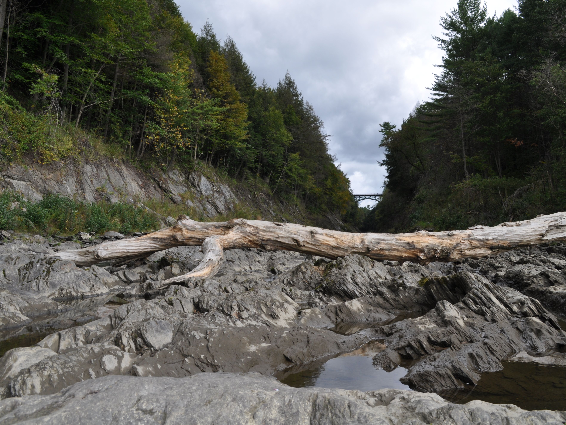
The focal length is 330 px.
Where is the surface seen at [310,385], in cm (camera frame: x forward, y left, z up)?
(303, -26, -159)

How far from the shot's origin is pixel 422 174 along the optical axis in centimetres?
3510

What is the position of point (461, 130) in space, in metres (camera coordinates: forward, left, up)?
(24.36, -13.41, 6.13)

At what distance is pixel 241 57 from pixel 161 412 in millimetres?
41316

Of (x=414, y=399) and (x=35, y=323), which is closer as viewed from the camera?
(x=414, y=399)

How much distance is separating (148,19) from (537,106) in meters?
22.6

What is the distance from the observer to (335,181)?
5173cm

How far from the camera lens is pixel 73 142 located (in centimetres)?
1514

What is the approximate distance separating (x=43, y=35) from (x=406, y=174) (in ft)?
117

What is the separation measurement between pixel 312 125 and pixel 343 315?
142 feet

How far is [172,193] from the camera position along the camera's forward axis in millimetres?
21001

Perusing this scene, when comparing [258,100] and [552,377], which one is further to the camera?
[258,100]

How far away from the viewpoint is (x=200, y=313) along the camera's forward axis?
4.39m

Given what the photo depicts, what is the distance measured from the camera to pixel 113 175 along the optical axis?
16575 millimetres

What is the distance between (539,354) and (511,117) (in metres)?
23.2

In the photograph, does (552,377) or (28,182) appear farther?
(28,182)

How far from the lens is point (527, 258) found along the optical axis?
8.71 metres

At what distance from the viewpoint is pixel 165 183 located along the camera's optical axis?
69.5 feet

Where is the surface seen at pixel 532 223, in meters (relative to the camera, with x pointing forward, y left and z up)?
(7.98, -6.20, -0.26)

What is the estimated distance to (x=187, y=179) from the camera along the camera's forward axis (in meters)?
24.0

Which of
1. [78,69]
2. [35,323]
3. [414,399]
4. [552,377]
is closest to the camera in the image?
[414,399]

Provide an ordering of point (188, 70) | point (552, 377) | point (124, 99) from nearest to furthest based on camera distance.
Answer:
point (552, 377) < point (124, 99) < point (188, 70)

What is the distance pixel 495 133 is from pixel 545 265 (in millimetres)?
17130
